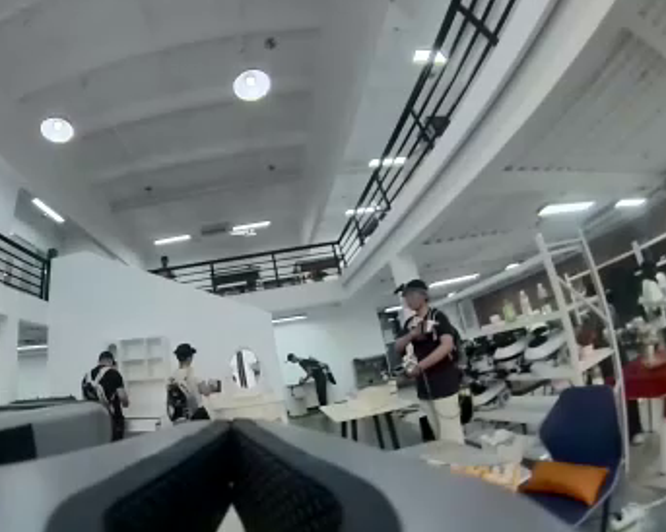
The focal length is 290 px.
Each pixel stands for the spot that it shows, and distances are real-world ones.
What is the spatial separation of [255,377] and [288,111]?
4.46 metres

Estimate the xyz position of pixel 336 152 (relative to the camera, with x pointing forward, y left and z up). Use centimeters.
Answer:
(524.8, -13.3, 204.1)

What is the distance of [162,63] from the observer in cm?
327.5

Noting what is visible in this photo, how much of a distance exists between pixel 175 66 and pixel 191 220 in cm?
370.2

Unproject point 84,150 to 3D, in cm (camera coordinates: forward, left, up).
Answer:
(373.2, 421.6, 216.1)

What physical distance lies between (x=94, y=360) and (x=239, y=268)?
3.25m

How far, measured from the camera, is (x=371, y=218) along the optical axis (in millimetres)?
4895

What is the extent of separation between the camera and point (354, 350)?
20.780 ft

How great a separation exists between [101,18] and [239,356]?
16.681 feet

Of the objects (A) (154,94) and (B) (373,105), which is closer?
(A) (154,94)

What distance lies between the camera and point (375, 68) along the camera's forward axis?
4014 mm

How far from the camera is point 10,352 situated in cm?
229.3

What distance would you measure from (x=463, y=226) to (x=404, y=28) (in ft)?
9.23

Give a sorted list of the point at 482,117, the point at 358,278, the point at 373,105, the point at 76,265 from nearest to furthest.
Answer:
the point at 482,117, the point at 76,265, the point at 373,105, the point at 358,278

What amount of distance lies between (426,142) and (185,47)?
11.435ft

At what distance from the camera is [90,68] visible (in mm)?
2765

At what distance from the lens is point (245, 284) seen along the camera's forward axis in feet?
18.44

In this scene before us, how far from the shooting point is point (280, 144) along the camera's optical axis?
5498mm

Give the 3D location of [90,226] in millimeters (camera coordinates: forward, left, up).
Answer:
(4443, 4709, 851)

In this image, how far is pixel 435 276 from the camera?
5506 millimetres

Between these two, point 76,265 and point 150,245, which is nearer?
point 76,265

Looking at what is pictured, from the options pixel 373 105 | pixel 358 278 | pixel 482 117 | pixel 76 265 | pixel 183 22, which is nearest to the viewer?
pixel 482 117

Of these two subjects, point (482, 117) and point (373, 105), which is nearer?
point (482, 117)
